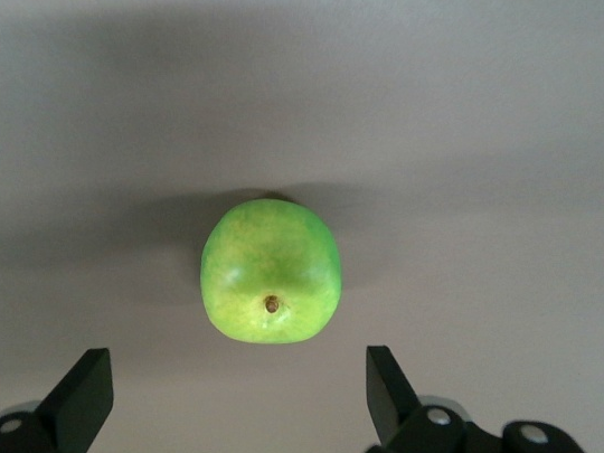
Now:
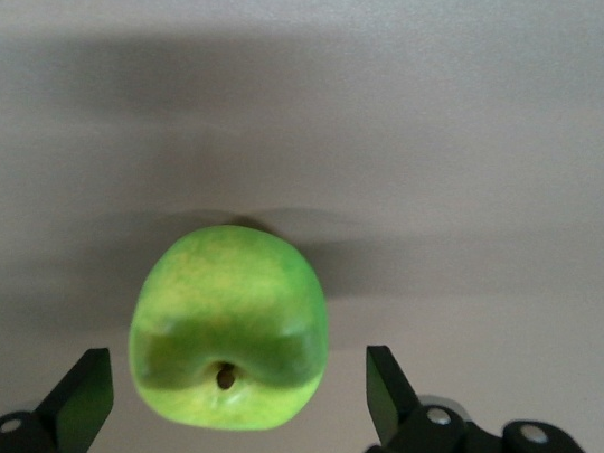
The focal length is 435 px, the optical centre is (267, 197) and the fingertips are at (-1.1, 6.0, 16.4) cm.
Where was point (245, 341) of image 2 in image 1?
[285, 277]
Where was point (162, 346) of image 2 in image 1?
[229, 285]
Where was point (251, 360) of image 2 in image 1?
[289, 291]
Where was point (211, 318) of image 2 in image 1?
[262, 262]
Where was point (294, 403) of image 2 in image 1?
[321, 319]
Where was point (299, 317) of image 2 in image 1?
[320, 259]
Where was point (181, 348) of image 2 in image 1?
[242, 285]
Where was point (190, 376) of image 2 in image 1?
[248, 304]
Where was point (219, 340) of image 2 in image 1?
[268, 277]
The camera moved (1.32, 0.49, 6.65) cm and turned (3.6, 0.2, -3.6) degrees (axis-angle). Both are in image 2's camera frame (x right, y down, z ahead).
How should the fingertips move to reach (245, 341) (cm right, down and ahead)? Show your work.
Same point in image 1: (285, 277)
Lens distortion: small
Without the rotation = (285, 277) rotated by (-3.6, -0.2, 3.6) degrees = (278, 307)
Shift in y = 307 - 341 = -34 px
Pixels from centre = 307 - 197 = 110 px
Depth = (focal length * move down - pixels from centre * move ahead) / shift = (435 * 0.49 - 110 * 6.65) / (-34) = (213.15 - 731.5) / (-34) = -518.35 / (-34) = 15.2 cm
Right of the camera = (x - centre x) * depth / focal length = (245 - 267) * 15.2 / 435 = -0.8 cm
Down from the camera = (y - centre y) * depth / focal length = (341 - 197) * 15.2 / 435 = 5.0 cm
From the fingertips = (right, down, depth) - fingertips = (-0.8, 5.0, 15.2) - (-1.1, 6.0, 16.4) = (0.3, -1.0, -1.2) cm
Between the fingers? yes
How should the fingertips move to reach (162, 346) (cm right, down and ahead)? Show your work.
Same point in image 1: (229, 285)
Lens distortion: small
Without the rotation = (229, 285) rotated by (-3.6, -0.2, 3.6) degrees = (220, 311)
Shift in x = 220 - 162 = 58 px
Pixels from centre = 220 - 267 = -47 px
Depth = (focal length * move right - pixels from centre * move ahead) / shift = (435 * 1.32 - (-47) * 6.65) / 58 = (574.2 - (-312.55)) / 58 = 886.75 / 58 = 15.3 cm
Right of the camera = (x - centre x) * depth / focal length = (162 - 267) * 15.3 / 435 = -3.7 cm
Down from the camera = (y - centre y) * depth / focal length = (346 - 197) * 15.3 / 435 = 5.2 cm
From the fingertips = (right, down, depth) - fingertips = (-3.7, 5.2, 15.3) - (-1.1, 6.0, 16.4) = (-2.6, -0.8, -1.1) cm
Between the fingers? maybe
